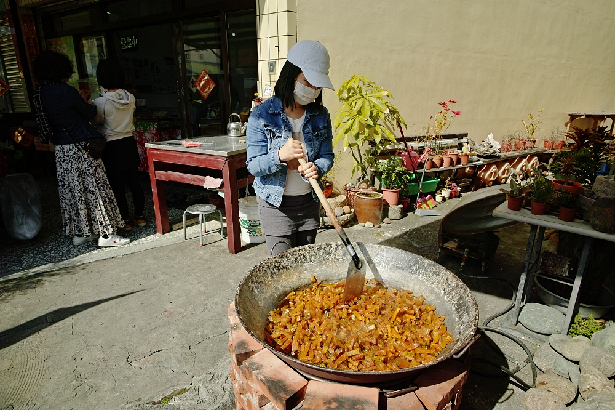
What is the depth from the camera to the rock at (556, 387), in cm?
248.2
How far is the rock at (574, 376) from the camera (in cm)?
256.8
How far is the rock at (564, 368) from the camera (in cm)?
264.8
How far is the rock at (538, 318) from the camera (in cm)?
310.5
